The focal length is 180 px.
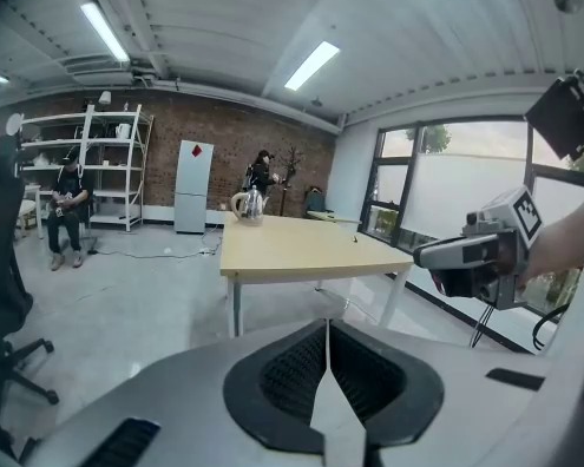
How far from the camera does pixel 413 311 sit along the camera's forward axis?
1432mm

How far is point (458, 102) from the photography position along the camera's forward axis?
4.228 feet

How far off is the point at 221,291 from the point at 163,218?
7.668 feet

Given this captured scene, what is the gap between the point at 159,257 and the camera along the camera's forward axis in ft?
5.86

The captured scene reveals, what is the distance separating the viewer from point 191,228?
8.684 feet

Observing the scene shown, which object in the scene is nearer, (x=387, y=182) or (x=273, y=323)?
(x=273, y=323)

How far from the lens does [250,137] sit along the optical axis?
2999 millimetres

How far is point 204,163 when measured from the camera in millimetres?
2434

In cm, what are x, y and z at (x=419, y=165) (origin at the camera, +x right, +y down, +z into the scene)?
(178.8, -100.0, 206.5)

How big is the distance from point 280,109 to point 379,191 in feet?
7.39

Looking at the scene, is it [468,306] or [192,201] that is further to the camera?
[192,201]

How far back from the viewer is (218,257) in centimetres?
206.8

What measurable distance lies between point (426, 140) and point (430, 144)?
91 millimetres

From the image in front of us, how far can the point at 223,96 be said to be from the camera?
2.44 m

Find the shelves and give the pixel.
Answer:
(107, 171)

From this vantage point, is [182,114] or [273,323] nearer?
[273,323]

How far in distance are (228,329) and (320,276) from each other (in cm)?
84.8

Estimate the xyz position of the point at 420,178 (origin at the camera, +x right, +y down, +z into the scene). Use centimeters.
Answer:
(178.5, -79.9, 205.9)
